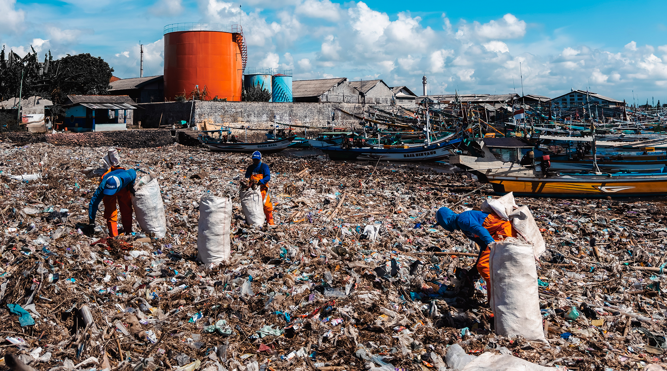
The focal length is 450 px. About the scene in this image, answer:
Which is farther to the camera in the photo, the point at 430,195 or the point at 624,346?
the point at 430,195

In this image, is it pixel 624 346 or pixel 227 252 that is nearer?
pixel 624 346

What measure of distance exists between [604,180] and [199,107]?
2451cm

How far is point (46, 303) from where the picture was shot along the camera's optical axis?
416cm

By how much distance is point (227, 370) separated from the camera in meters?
3.49

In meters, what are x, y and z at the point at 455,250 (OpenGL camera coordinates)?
(1.82, -0.97, -6.64)

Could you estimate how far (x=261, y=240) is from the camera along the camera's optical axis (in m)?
6.54

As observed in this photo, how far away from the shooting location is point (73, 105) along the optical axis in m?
25.9

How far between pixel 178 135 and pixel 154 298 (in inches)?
962

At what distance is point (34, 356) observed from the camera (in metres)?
3.44

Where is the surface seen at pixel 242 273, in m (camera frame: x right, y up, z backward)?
(-1.06, -1.03, -5.24)

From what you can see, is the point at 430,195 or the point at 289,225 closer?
the point at 289,225

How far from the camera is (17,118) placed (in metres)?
24.6

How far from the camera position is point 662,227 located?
29.6 ft

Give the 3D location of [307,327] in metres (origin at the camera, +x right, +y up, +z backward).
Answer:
(-0.24, -1.29, -4.08)

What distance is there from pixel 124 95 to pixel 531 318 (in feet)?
103

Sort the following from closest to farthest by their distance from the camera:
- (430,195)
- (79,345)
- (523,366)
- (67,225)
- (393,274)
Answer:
(523,366)
(79,345)
(393,274)
(67,225)
(430,195)

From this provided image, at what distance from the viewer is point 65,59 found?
31.9 meters

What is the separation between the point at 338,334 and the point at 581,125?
1173 inches

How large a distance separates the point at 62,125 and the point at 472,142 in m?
23.3

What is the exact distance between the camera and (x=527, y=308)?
3.78 m

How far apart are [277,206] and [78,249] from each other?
4314 millimetres

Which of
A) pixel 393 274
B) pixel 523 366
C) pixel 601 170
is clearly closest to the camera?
pixel 523 366
